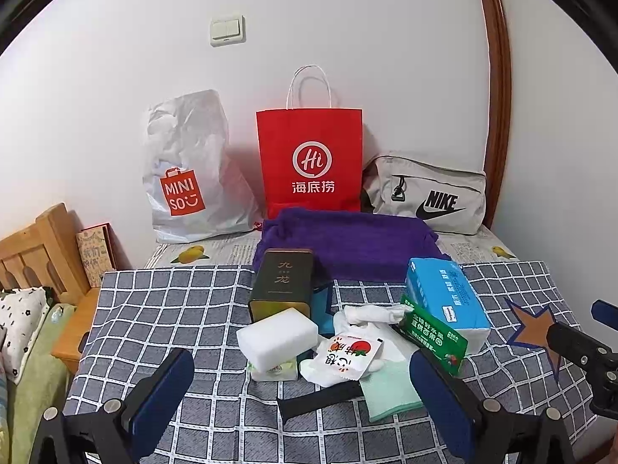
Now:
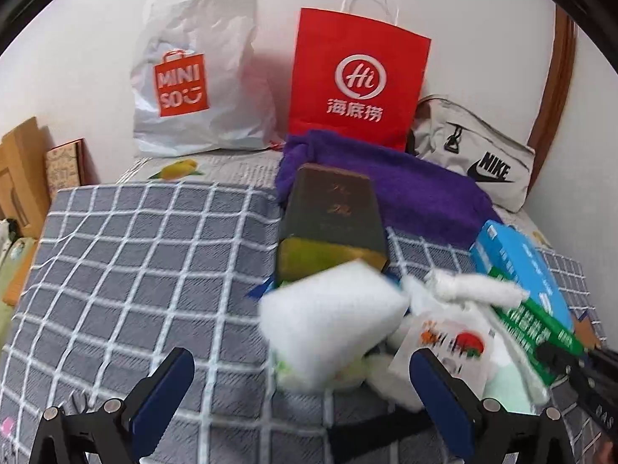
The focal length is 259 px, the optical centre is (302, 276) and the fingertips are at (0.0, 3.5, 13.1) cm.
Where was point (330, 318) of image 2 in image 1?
[269, 340]
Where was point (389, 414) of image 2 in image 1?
[316, 392]
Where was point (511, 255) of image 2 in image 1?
[423, 283]
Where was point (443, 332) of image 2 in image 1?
[343, 343]
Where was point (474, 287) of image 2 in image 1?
[368, 314]
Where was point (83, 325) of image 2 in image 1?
[142, 357]
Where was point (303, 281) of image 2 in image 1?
[257, 323]
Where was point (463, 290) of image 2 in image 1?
[361, 316]
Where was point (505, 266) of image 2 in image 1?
[419, 291]
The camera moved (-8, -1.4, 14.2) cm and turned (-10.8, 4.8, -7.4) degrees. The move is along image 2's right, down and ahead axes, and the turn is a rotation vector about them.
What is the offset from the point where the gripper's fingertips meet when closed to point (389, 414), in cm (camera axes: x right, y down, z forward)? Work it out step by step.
In image 1: (316, 392)
Lens distortion: too large to triangulate
Estimated depth ≈ 14.9 cm
Right of the camera ≈ 5.8 cm
Down from the camera ≈ 9.3 cm
Offset = (right, down, depth) - fingertips = (5.8, 9.3, 14.9) - (0.0, 3.5, 13.1) = (5.8, 5.8, 1.8) cm
Between the fingers? no
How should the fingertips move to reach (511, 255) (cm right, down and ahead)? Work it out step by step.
In image 1: (423, 283)
Lens distortion: too large to triangulate
Estimated depth ≈ 21.1 cm
Right of the camera ≈ 22.6 cm
Down from the camera ≈ -2.2 cm
Offset = (right, down, depth) - fingertips = (22.6, -2.2, 21.1) - (0.0, 3.5, 13.1) = (22.6, -5.7, 8.0) cm
Between the fingers? no
